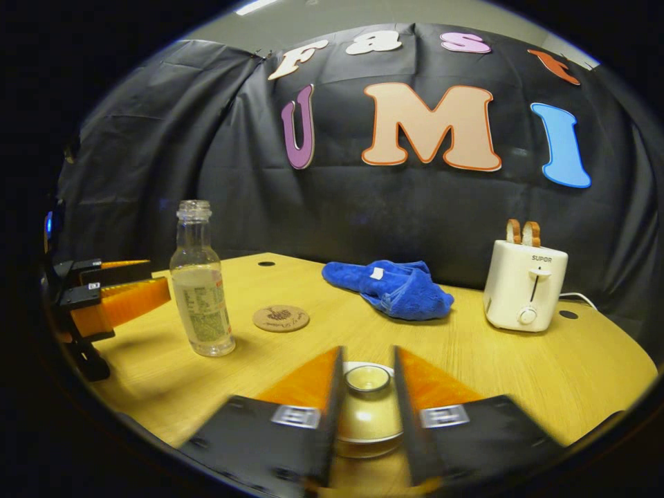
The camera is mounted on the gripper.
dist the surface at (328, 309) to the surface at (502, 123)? approx. 28.0 inches
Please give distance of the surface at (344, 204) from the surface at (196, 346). approx. 23.3 inches
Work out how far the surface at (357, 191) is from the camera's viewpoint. approx. 25.7 inches
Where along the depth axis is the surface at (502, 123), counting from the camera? approx. 15.1 inches
